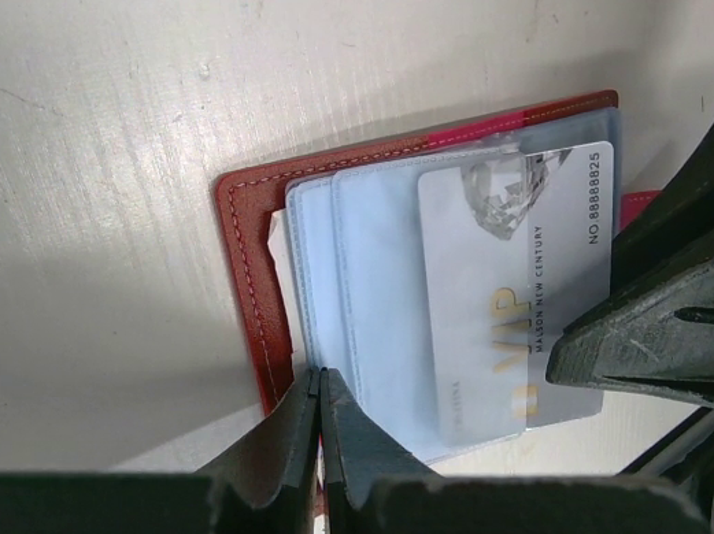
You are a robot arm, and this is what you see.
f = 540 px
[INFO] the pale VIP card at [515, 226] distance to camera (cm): 15
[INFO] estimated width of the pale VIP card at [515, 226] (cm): 5
